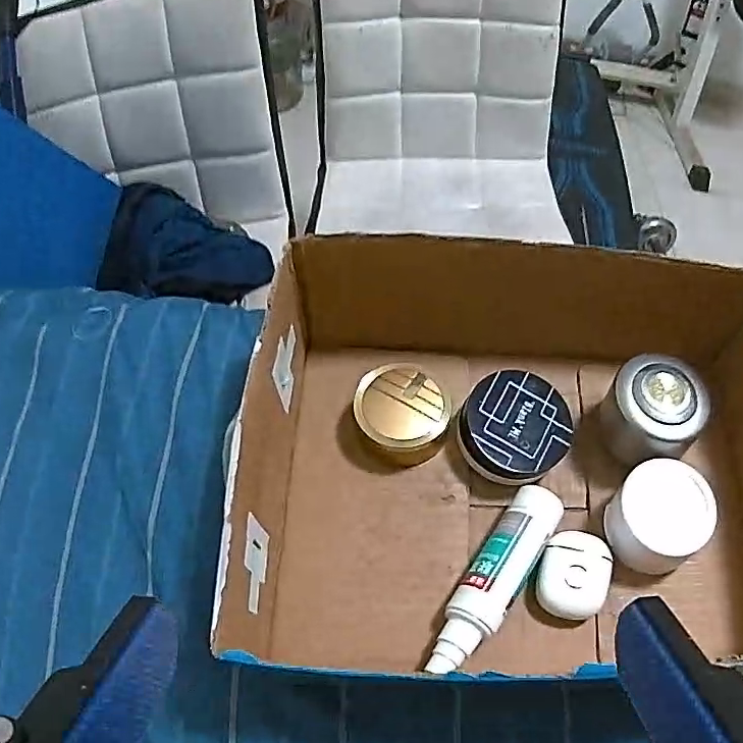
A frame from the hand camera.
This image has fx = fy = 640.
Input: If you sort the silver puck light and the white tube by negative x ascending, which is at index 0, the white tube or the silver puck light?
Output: the silver puck light
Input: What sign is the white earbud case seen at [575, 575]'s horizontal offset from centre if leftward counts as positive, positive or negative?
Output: negative
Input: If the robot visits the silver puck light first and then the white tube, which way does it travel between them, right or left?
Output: left
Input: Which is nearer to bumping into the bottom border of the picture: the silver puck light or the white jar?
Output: the white jar
